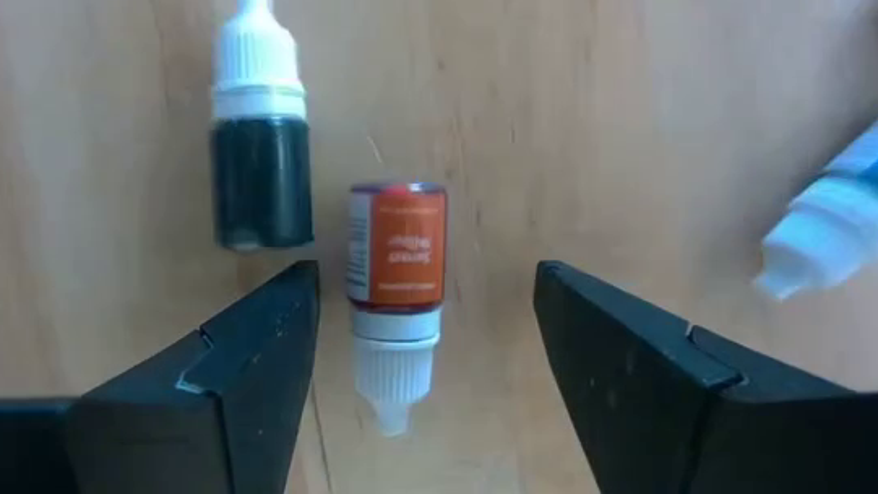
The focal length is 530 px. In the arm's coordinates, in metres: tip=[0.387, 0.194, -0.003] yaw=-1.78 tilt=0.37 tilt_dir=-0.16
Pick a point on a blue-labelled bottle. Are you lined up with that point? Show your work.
Blue-labelled bottle: at (847, 218)
Where the gripper would land: (442, 290)
Offset right in the picture ≈ 0.077 m
Offset up in the picture ≈ 0.015 m
Picture right, in the arm's axes = (cos(yaw), sin(yaw)) = (cos(-1.78), sin(-1.78)) = (-0.208, -0.978)
Picture up, in the arm's axes = (-sin(yaw), cos(yaw)) = (0.978, -0.208)
Move = offset right × picture right + offset up × picture up = 0.077 × (-0.208, -0.978) + 0.015 × (0.978, -0.208) = (-0.001, -0.078) m
Goal = tip + move = (0.387, 0.194) + (-0.001, -0.078) = (0.386, 0.116) m
Length of the move = √((-0.001)² + (-0.078)²) = 0.078 m
Lined up (within 0.02 m)? 0.078 ≥ 0.02, so no
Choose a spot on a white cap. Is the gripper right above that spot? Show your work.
White cap: at (258, 56)
Where the gripper would land: (442, 290)
Offset right in the picture ≈ -0.034 m
Offset up in the picture ≈ 0.045 m
Picture right, in the arm's axes = (cos(yaw), sin(yaw)) = (cos(-1.78), sin(-1.78)) = (-0.208, -0.978)
Picture up, in the arm's axes = (-sin(yaw), cos(yaw)) = (0.978, -0.208)
Move = offset right × picture right + offset up × picture up = -0.034 × (-0.208, -0.978) + 0.045 × (0.978, -0.208) = (0.051, 0.024) m
Goal = tip + move = (0.387, 0.194) + (0.051, 0.024) = (0.438, 0.218) m
Length of the move = √(0.051² + 0.024²) = 0.056 m
Lined up (within 0.02 m)? 0.056 ≥ 0.02, so no
